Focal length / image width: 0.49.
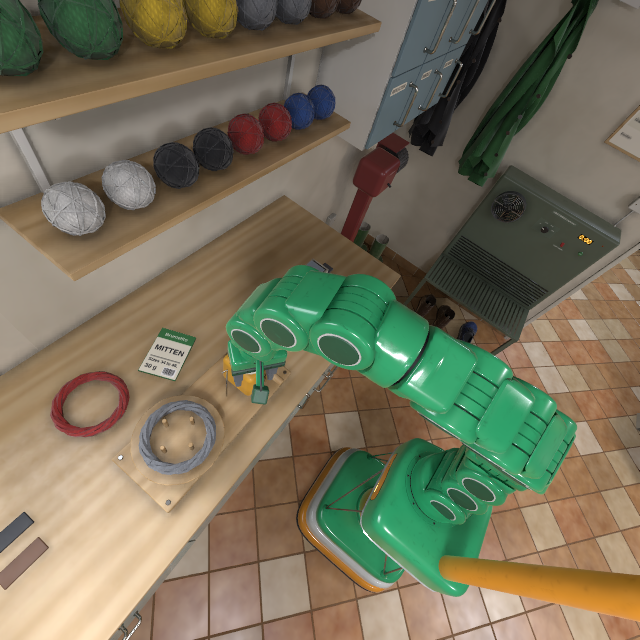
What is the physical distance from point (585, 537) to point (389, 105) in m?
2.42

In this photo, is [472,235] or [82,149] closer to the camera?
[82,149]

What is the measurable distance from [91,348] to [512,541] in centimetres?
214.0

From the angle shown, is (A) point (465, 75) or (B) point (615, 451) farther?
(B) point (615, 451)

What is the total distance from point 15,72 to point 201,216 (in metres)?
0.67

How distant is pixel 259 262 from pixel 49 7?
807 mm

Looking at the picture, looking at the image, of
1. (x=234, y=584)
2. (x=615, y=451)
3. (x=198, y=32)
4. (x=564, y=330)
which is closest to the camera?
(x=198, y=32)

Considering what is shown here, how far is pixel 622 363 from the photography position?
8.795 ft

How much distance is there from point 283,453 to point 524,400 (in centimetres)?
152.1

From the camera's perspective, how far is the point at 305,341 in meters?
0.39

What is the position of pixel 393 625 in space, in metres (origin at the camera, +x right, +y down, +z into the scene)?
(0.320, 1.331, 1.440)

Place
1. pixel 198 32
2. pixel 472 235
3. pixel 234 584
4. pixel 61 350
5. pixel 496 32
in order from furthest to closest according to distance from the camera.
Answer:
pixel 472 235, pixel 496 32, pixel 234 584, pixel 61 350, pixel 198 32

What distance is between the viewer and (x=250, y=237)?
4.017 ft

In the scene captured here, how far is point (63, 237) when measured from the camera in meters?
0.58

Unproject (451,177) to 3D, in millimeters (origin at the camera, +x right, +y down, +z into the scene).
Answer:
(807, -874, 2028)

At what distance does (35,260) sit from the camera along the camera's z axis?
0.69 m

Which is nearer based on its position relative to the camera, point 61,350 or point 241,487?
point 61,350

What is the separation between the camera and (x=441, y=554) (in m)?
0.85

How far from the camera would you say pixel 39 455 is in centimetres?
73.1

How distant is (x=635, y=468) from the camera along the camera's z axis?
217.2 centimetres

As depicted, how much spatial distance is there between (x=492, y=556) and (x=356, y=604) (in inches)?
29.78

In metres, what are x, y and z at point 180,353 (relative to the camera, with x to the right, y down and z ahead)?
(-0.389, 0.094, 0.923)

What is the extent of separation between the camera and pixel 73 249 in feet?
1.87
